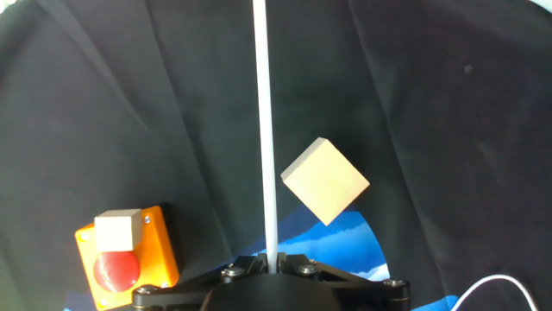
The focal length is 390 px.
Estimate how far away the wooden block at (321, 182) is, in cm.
36.4
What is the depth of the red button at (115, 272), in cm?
32.2
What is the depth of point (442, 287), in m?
0.439
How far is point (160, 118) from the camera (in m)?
0.414
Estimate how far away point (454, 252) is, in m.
0.438
